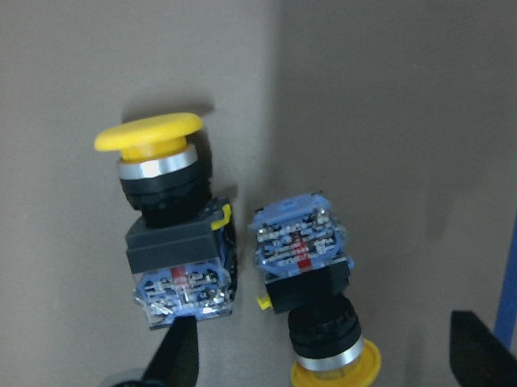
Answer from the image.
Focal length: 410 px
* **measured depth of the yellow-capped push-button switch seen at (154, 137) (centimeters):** 15.0
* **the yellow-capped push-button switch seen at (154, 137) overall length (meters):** 0.039
